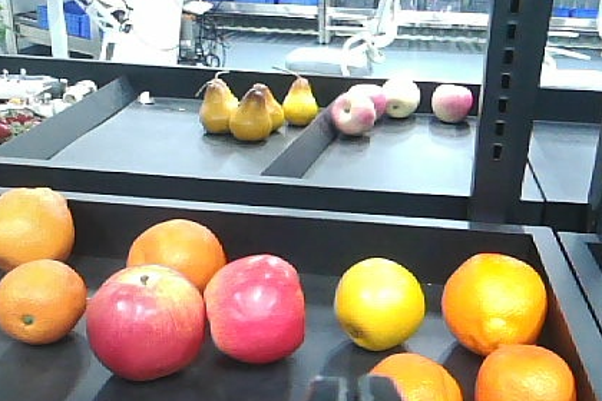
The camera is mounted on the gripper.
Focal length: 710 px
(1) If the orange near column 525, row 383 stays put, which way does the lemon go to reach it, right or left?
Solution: Right.
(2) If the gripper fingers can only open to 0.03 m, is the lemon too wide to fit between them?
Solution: Yes.
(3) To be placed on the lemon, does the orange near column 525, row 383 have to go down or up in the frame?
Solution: Up.
